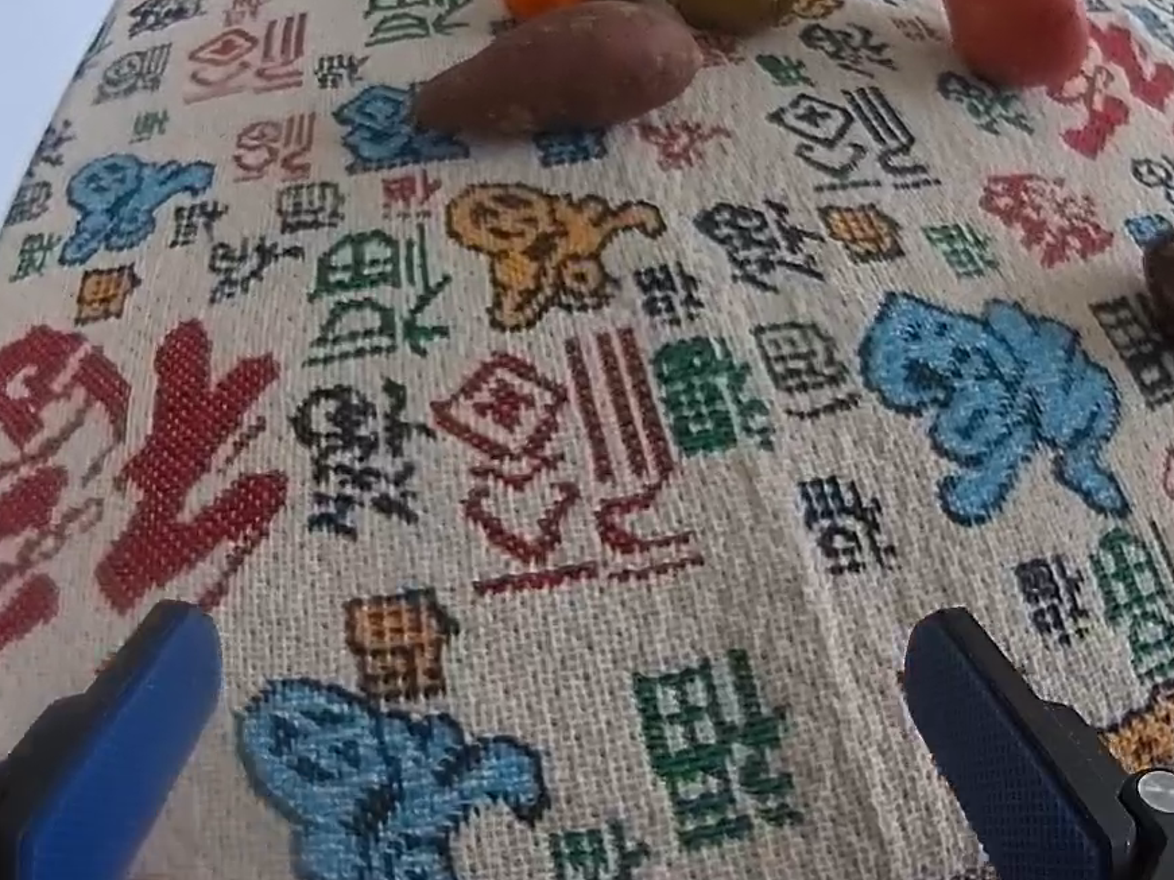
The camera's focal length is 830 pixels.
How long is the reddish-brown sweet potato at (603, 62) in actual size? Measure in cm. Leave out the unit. 9.1
